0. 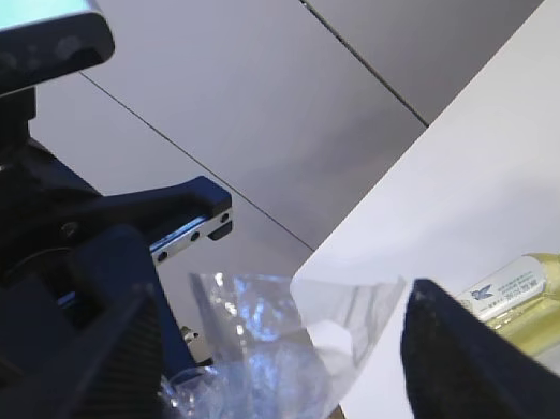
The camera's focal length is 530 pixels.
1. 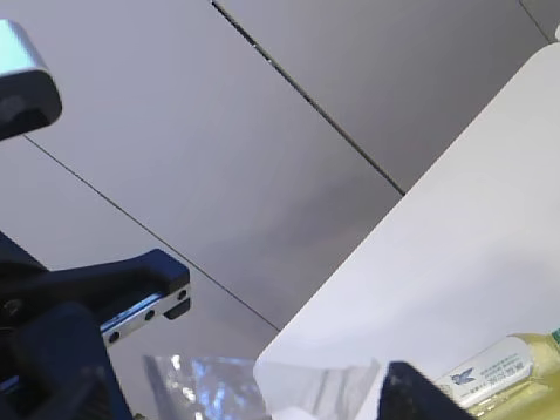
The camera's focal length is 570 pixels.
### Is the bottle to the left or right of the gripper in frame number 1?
right

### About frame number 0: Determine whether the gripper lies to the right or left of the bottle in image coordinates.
left

